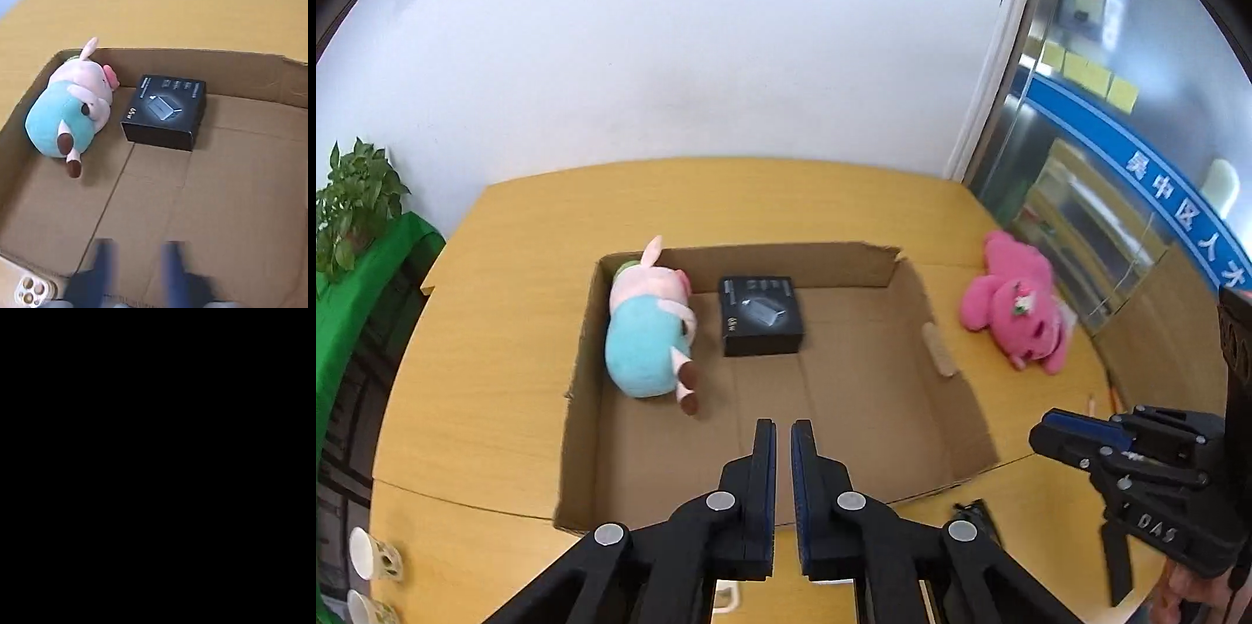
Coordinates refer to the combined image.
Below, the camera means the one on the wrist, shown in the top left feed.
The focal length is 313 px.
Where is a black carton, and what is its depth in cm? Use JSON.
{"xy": [164, 111], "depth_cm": 39.3}
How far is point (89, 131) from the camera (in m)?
0.404
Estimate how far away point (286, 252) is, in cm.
29.5
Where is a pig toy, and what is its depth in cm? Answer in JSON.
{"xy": [71, 114], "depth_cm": 37.6}
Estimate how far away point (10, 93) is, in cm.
58.5
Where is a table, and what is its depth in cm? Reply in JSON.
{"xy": [238, 17], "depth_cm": 56.1}
